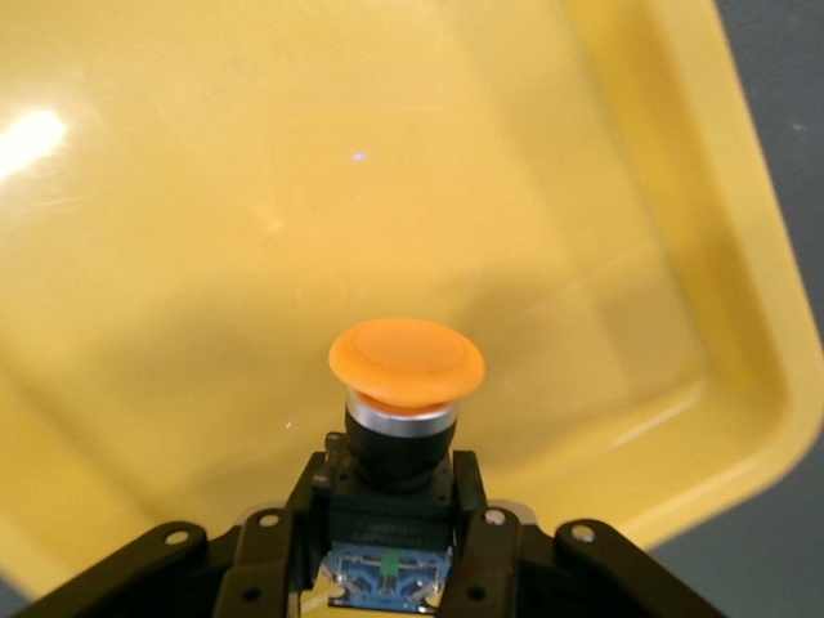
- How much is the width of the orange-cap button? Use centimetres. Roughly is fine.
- around 4 cm
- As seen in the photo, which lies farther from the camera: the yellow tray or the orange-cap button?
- the yellow tray
